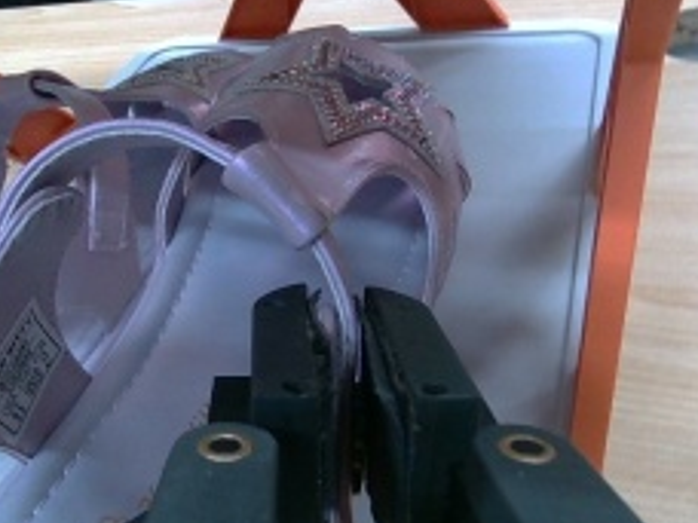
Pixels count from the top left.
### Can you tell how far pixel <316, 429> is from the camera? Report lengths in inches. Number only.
3.0

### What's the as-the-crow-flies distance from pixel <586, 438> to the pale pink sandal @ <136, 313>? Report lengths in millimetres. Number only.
111

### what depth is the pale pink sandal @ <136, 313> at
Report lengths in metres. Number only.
0.169

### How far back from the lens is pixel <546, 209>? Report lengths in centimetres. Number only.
22.0

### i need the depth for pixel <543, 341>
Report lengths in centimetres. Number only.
18.2

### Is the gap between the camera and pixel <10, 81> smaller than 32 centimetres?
yes

